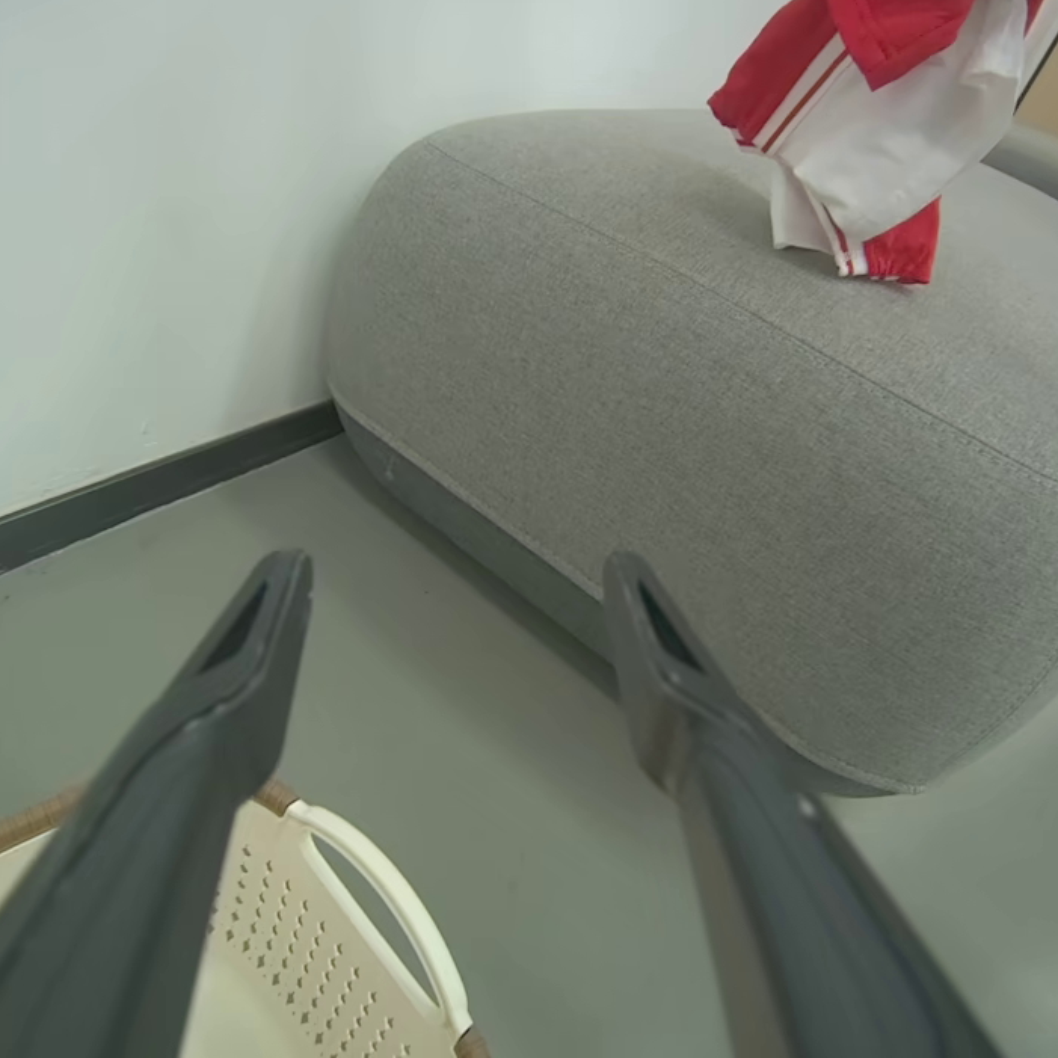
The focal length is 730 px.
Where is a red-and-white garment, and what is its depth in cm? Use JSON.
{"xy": [871, 124], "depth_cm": 36.0}
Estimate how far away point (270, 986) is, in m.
0.374
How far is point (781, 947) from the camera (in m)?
0.061
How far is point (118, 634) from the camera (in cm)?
51.1
